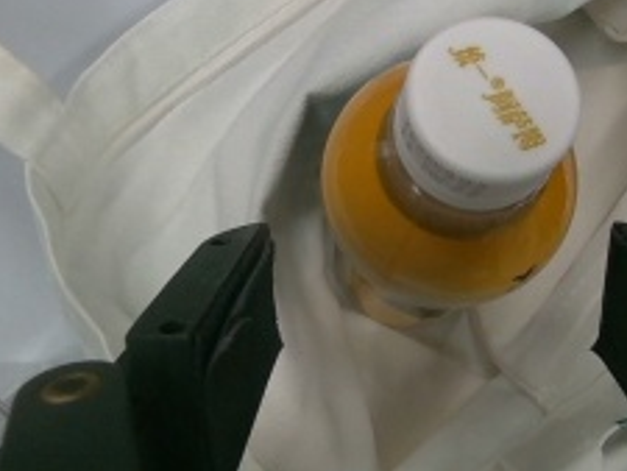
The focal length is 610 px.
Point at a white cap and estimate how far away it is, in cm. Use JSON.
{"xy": [486, 112], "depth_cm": 9.7}
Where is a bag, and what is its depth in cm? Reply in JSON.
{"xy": [450, 433], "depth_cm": 20.8}
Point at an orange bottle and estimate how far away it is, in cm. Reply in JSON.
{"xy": [450, 171], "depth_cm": 9.6}
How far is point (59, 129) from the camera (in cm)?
19.1
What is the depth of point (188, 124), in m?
0.235
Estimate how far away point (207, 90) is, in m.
0.238
